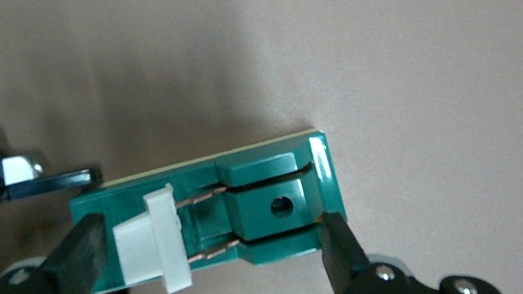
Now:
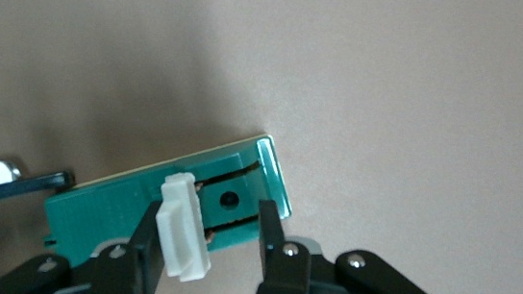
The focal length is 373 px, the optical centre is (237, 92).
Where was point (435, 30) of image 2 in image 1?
[512, 11]
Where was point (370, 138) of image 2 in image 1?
[433, 135]
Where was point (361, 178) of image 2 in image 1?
[422, 180]
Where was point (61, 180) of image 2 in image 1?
[86, 178]
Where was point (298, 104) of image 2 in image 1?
[351, 95]
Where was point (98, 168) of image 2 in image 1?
[127, 165]
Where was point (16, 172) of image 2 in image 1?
[38, 168]
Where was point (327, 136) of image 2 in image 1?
[384, 132]
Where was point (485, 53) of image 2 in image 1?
out of view
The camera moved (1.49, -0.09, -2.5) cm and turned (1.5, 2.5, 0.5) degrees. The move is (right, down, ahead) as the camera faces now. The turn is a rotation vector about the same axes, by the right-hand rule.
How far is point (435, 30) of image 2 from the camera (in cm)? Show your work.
In image 1: (512, 11)
Lens distortion: small
Corrected for the turn = (512, 11) rotated by (-1.5, -2.5, -0.5) degrees = (486, 21)
Shift in x = 486 - 435 = 51 px
Pixels from centre = 486 - 237 = 249 px
Depth = (focal length · move right - pixels from centre · move ahead) / shift = (373 · 1.49 - 249 · (-2.5)) / 51 = (555.77 - (-622.5)) / 51 = 1178.27 / 51 = 23.1 cm
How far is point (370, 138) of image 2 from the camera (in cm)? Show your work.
In image 1: (433, 135)
Lens distortion: small
Corrected for the turn = (433, 135) rotated by (-1.5, -2.5, -0.5) degrees = (414, 142)
Shift in x = 414 - 370 = 44 px
Pixels from centre = 414 - 237 = 177 px
Depth = (focal length · move right - pixels from centre · move ahead) / shift = (373 · 1.49 - 177 · (-2.5)) / 44 = (555.77 - (-442.5)) / 44 = 998.27 / 44 = 22.7 cm
